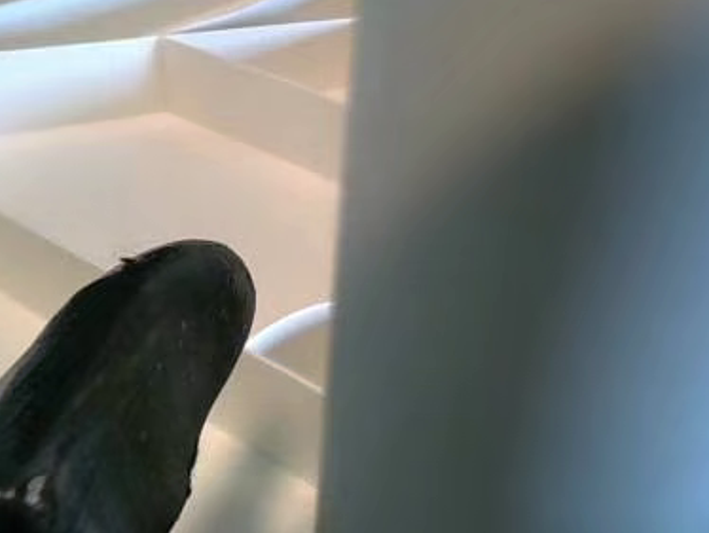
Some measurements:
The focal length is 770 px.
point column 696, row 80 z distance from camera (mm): 37
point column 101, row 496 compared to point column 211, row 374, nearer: point column 101, row 496
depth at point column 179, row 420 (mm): 79
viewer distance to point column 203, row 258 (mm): 92
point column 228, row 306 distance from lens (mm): 93
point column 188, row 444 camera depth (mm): 82
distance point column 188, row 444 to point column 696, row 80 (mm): 63
